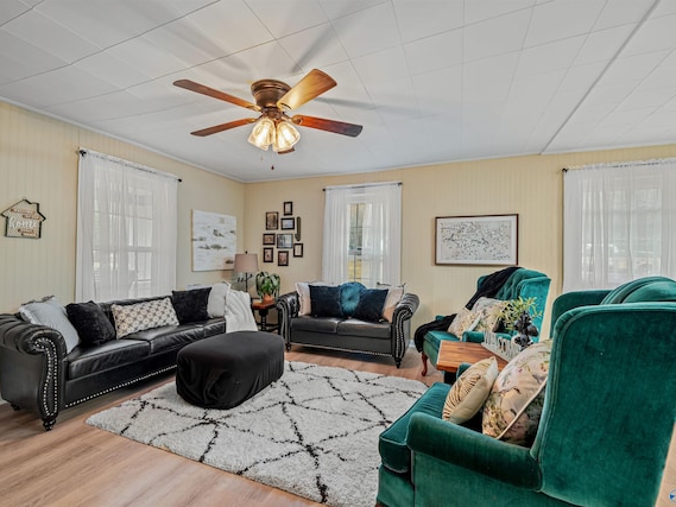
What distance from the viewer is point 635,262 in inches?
139

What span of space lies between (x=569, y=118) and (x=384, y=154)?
190 cm

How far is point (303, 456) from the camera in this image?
2009 mm

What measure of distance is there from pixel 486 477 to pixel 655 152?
4188 mm

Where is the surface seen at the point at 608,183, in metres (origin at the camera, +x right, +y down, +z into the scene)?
(3.01, -0.78, 3.64)

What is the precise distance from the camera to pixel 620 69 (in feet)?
7.13

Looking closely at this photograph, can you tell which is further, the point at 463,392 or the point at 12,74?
the point at 12,74

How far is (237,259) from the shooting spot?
194 inches

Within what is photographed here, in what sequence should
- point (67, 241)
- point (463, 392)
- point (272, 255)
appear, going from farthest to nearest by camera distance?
point (272, 255) → point (67, 241) → point (463, 392)

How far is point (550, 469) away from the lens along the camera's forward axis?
1.02m

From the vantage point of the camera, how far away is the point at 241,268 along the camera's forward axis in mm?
4888

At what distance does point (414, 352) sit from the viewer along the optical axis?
4357mm

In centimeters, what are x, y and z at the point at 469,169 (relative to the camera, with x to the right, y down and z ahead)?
(172, -110, 428)

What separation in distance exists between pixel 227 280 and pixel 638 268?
17.5 feet

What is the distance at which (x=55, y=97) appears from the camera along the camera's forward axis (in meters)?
2.71

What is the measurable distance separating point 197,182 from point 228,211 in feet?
2.37

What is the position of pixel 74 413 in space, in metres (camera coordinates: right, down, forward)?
(-2.06, 1.25, 2.54)

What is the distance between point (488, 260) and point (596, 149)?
5.55 feet

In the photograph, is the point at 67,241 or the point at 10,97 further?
the point at 67,241

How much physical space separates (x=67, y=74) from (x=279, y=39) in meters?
1.66

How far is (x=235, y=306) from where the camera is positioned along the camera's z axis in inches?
165

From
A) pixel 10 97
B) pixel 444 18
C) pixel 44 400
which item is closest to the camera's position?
pixel 444 18
